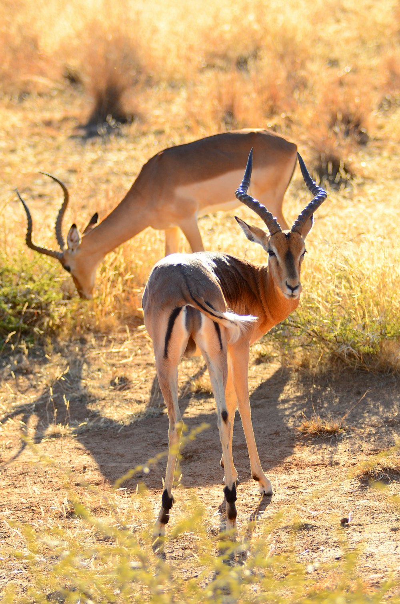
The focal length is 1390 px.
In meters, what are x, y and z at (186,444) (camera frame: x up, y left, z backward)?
(-1.11, 0.10, -10.83)

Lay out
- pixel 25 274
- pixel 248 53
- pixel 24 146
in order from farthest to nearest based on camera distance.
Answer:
pixel 248 53
pixel 24 146
pixel 25 274

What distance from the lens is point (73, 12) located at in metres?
39.3

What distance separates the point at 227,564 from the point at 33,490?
2.58 m

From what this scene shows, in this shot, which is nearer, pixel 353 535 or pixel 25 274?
pixel 353 535

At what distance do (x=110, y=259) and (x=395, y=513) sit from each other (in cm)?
895

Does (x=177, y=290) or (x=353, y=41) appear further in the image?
(x=353, y=41)

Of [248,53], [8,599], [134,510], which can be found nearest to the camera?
[8,599]

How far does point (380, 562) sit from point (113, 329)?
881cm

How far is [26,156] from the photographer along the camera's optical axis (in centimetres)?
2550

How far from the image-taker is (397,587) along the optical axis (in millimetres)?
6594

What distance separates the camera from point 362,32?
32.9 metres

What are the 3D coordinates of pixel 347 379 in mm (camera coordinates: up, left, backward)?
(-657, -1255, -11812)

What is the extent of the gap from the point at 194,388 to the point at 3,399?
1.89 meters

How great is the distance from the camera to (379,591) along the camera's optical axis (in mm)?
6371

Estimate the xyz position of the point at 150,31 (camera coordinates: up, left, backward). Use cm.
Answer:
(691, 127, -3559)

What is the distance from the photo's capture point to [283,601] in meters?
6.28

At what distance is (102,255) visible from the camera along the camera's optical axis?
15562 millimetres

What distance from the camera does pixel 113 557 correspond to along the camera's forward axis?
25.3 feet

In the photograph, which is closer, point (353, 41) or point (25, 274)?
point (25, 274)

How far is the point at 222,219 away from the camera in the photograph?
20.0m

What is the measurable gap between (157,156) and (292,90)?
12.2 meters

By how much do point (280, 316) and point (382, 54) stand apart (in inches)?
823
